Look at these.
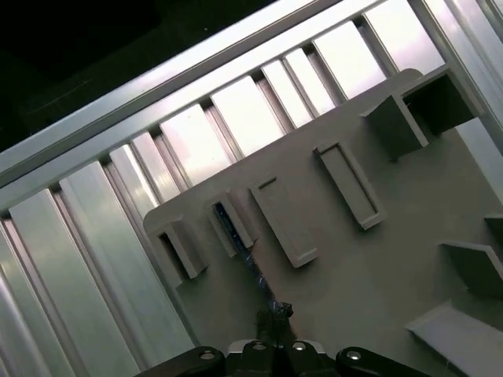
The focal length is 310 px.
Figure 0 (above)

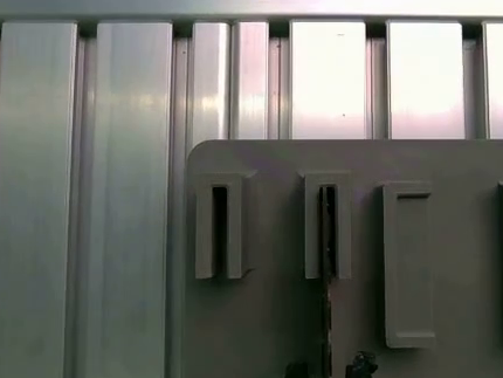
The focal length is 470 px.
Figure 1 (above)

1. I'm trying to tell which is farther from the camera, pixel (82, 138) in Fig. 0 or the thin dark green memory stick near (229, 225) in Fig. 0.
pixel (82, 138) in Fig. 0
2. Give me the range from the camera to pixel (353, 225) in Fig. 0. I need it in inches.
approximately 7.8 inches
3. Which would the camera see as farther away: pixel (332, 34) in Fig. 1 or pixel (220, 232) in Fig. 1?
pixel (332, 34) in Fig. 1
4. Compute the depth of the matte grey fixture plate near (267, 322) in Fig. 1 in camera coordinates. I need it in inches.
approximately 7.0 inches
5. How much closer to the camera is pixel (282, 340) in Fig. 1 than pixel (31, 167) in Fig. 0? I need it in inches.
1.4 inches
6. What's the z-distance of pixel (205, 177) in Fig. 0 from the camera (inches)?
approximately 8.2 inches
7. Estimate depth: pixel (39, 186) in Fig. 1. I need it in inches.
approximately 7.5 inches
